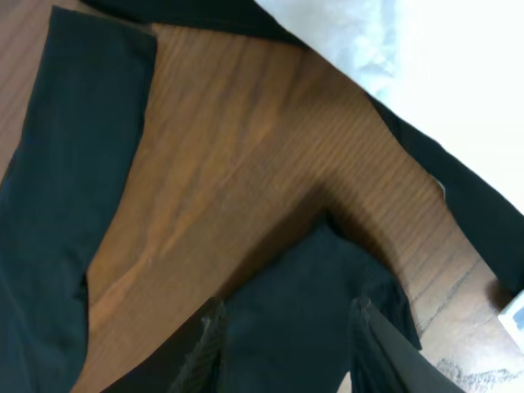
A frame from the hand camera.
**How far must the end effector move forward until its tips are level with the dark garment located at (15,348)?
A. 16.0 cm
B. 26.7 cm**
A

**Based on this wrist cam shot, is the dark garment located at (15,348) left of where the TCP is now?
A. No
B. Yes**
B

